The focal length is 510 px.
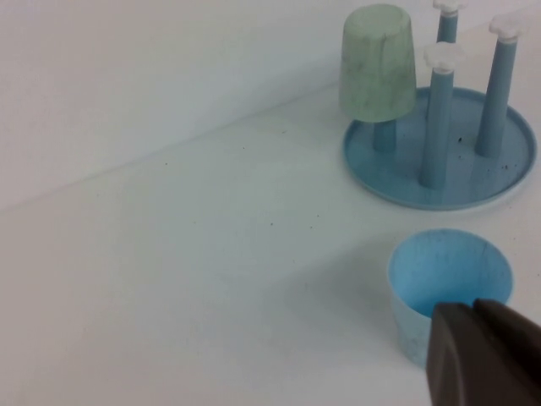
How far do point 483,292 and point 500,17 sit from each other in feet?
0.762

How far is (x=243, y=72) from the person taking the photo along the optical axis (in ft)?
2.032

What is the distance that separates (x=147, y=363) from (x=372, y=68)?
32.9 centimetres

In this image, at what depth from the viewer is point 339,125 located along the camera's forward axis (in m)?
0.633

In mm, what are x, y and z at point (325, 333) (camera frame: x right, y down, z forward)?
(45, 106, 436)

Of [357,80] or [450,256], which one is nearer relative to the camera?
[450,256]

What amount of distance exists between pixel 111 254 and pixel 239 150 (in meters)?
0.196

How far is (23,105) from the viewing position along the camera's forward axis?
531 millimetres

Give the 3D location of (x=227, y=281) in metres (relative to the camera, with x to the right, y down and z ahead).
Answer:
(-0.043, 0.070, 0.492)

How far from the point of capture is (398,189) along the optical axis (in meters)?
0.525

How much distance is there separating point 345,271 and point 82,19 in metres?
0.350

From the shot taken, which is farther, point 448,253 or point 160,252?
point 160,252

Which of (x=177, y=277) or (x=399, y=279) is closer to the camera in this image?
(x=399, y=279)

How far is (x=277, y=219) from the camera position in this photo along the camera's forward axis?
1.768 ft

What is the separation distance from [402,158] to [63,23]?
0.366 m

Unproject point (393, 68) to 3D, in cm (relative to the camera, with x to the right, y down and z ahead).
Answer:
(11.1, -12.8, 47.3)

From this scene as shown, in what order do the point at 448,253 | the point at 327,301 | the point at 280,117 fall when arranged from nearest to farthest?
1. the point at 448,253
2. the point at 327,301
3. the point at 280,117

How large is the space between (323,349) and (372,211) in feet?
0.531

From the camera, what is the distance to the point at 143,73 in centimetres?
56.6

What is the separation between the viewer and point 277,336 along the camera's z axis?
0.442 meters

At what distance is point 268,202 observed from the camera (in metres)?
0.558

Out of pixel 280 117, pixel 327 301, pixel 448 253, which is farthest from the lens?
pixel 280 117

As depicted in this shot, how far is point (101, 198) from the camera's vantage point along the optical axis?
604 millimetres
